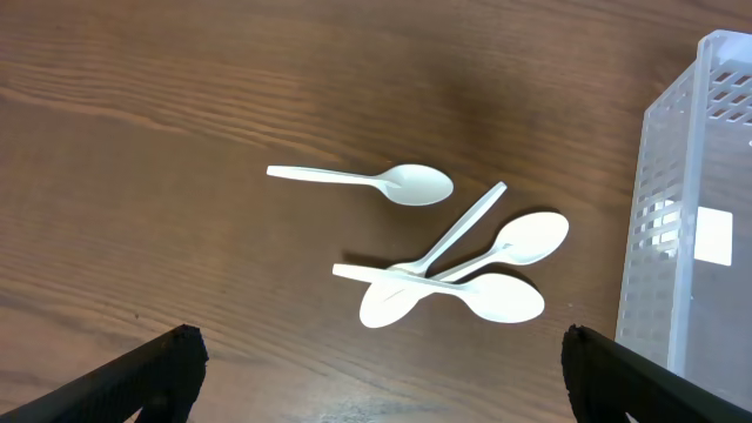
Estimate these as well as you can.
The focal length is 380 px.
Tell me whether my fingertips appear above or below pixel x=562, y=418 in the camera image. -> above
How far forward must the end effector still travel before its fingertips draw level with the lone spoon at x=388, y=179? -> 24.3 centimetres
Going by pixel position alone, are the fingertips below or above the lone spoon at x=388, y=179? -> below
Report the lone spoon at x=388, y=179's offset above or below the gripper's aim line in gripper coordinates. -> down by 5.0 centimetres
